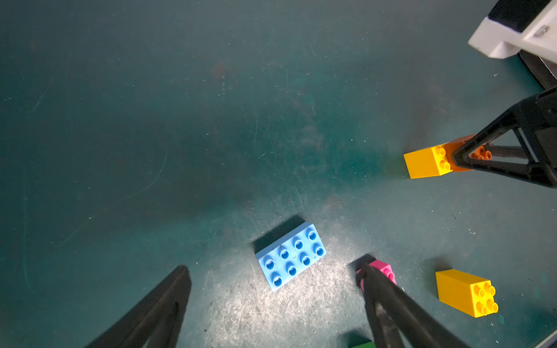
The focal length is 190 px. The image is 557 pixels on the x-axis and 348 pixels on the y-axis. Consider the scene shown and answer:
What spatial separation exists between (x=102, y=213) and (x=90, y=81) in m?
0.113

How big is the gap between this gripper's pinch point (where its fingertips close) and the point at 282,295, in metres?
0.120

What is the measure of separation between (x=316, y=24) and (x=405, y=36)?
143mm

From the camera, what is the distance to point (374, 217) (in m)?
0.232

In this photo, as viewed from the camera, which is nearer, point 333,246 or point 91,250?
point 91,250

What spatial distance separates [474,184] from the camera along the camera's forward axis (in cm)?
28.1

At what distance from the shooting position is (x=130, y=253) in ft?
0.550

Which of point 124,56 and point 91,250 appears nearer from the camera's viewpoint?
point 91,250

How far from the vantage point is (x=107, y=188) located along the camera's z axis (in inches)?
6.69

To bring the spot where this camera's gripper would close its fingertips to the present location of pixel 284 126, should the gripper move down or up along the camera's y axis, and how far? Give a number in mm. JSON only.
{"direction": "up", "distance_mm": 96}

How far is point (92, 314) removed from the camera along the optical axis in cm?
15.6

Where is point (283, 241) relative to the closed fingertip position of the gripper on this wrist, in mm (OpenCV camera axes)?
(6, 13, 89)

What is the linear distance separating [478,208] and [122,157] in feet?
1.453

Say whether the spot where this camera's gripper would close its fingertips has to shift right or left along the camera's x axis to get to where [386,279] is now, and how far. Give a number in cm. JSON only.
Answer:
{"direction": "right", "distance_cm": 4.7}

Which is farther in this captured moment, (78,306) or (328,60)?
(328,60)

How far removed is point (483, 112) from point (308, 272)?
36.0 cm

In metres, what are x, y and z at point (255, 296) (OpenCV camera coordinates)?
(-0.020, 0.115, 0.188)

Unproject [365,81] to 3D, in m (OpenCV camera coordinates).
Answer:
(0.117, -0.108, 0.255)

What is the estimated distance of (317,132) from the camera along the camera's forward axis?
22.8cm

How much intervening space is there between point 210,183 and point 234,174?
25 millimetres

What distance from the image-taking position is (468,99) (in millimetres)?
301

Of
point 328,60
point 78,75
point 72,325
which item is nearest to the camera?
point 72,325

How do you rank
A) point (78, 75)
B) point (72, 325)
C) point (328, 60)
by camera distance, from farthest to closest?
point (328, 60) > point (78, 75) > point (72, 325)

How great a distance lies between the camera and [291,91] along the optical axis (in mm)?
227

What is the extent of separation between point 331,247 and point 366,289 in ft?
0.405

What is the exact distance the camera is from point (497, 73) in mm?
328

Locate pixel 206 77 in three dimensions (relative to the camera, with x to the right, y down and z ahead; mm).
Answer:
(-73, -90, 205)
